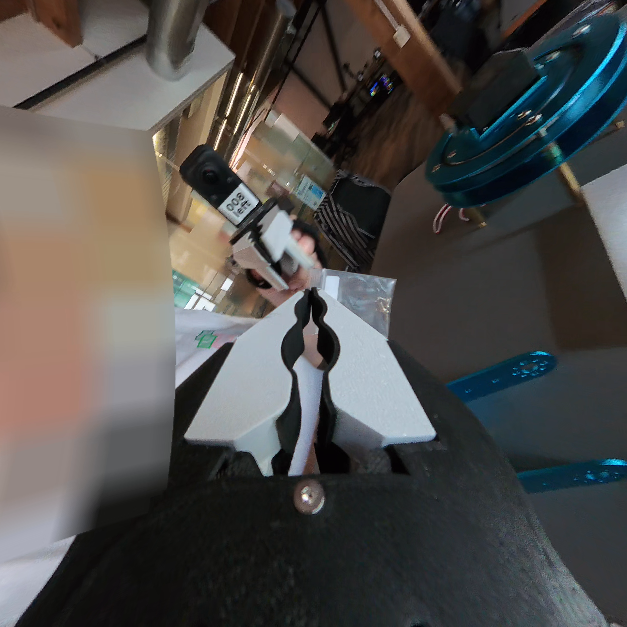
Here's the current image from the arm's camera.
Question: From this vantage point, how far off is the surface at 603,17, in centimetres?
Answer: 15.5

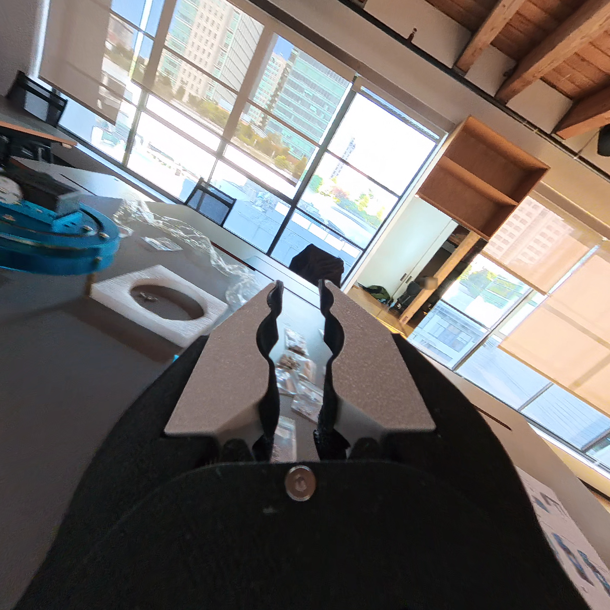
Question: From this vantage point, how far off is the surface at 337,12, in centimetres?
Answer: 261.4

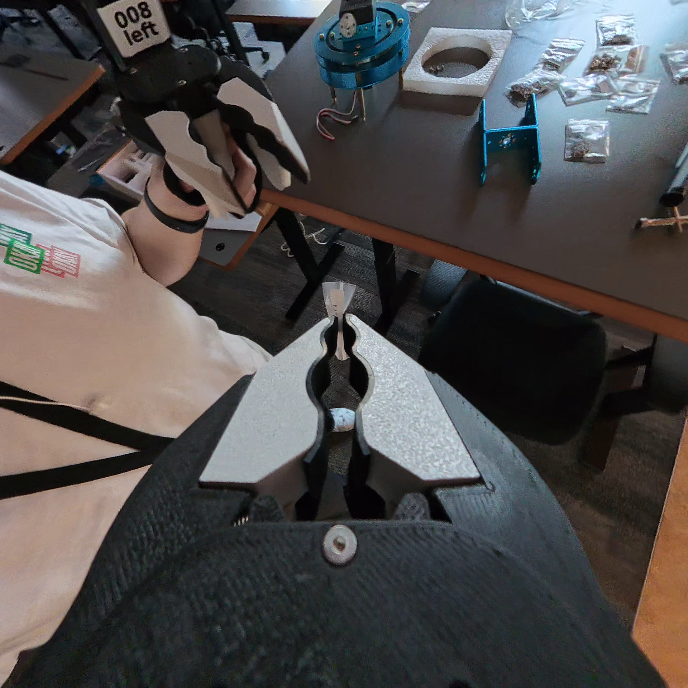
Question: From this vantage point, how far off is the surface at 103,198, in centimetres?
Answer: 122.2

